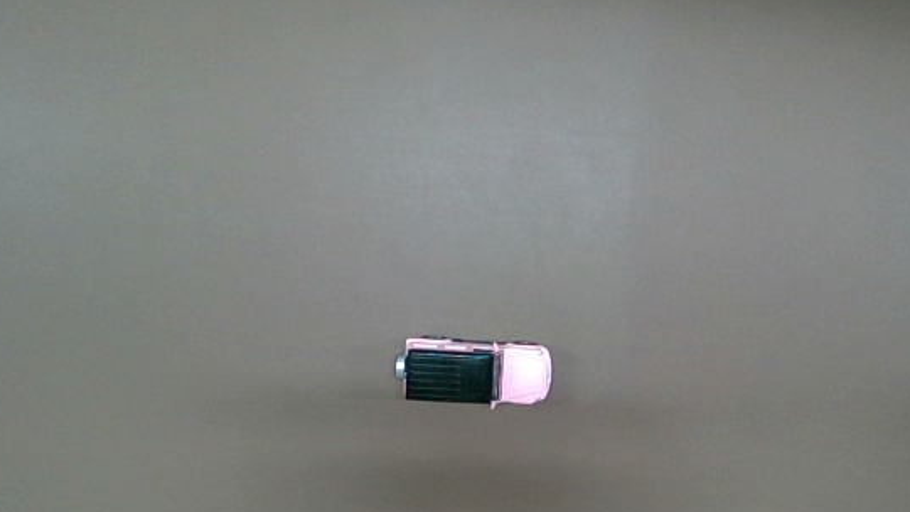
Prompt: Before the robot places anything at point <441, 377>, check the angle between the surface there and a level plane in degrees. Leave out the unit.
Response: 2

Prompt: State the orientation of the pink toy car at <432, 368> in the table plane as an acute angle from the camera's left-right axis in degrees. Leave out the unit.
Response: 4

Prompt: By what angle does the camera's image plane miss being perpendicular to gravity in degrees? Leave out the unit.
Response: 3

